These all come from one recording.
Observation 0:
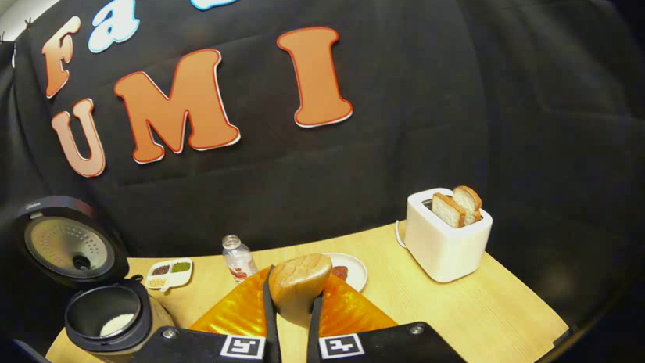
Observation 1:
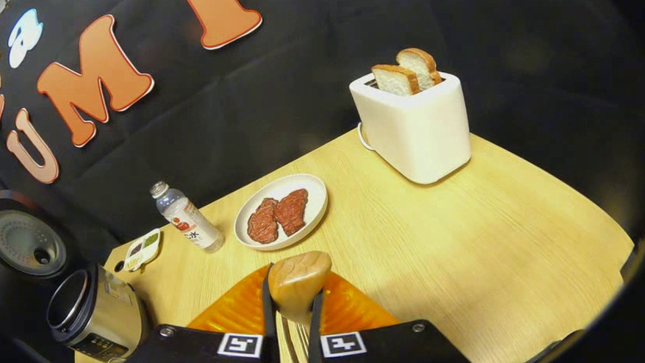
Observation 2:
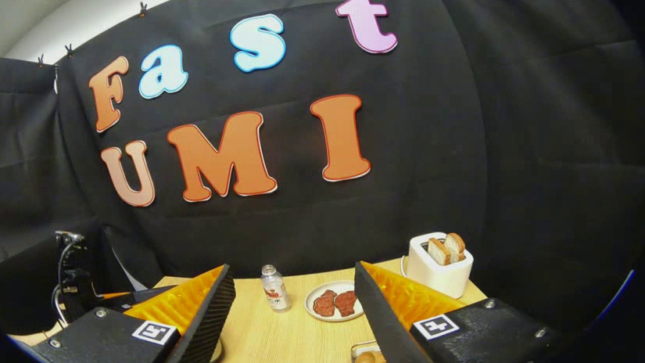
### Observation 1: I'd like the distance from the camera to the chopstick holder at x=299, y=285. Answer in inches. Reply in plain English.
Around 4.3 inches.

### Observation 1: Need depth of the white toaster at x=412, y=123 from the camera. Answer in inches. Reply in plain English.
Roughly 12.5 inches.

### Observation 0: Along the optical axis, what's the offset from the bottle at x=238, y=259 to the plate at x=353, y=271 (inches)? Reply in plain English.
The plate at x=353, y=271 is farther by 3.3 inches.

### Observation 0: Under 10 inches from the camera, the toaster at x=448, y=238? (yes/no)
no

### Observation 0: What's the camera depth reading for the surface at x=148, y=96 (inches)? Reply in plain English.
Close to 21.6 inches.

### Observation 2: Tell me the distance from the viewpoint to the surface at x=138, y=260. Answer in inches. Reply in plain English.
That's 40.0 inches.

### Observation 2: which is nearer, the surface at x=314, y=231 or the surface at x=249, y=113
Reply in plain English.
The surface at x=249, y=113.

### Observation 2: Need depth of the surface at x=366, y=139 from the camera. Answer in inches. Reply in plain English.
About 31.8 inches.

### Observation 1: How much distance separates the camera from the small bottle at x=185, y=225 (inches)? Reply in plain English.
Estimated at 16.6 inches.

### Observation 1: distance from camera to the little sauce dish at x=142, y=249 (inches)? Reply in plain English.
22.6 inches.

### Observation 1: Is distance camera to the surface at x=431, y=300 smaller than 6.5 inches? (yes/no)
no

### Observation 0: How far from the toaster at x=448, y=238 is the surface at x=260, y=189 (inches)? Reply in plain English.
Somewhere around 20.4 inches.

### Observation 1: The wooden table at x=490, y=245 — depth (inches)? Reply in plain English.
9.9 inches.

